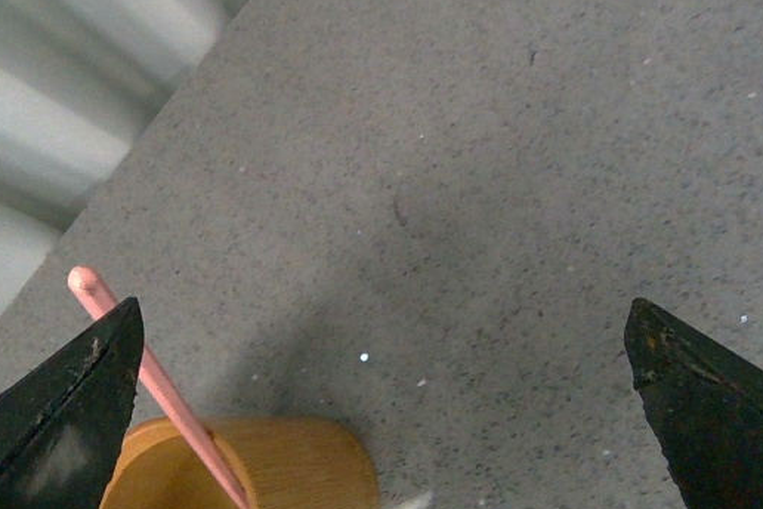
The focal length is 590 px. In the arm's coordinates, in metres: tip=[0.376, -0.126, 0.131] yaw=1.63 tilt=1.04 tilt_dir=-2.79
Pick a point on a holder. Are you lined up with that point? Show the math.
Holder: at (293, 478)
Spot straight below the gripper: (541, 411)
Error right in the picture ~ -0.086 m
Error up in the picture ~ -0.031 m
Picture right, in the arm's axes = (cos(yaw), sin(yaw)) = (cos(1.63), sin(1.63)) = (-0.059, 0.998)
Picture up, in the arm's axes = (-sin(yaw), cos(yaw)) = (-0.998, -0.059)
Move = error right * picture right + error up * picture up = -0.086 * (-0.059, 0.998) + (-0.031) * (-0.998, -0.059) = (0.036, -0.084) m
Target = tip + move = (0.376, -0.126) + (0.036, -0.084) = (0.412, -0.210) m
Length of the move = sqrt(0.036**2 + (-0.084)**2) = 0.091 m
Lined up (within 0.02 m)? 0.091 >= 0.02, so no
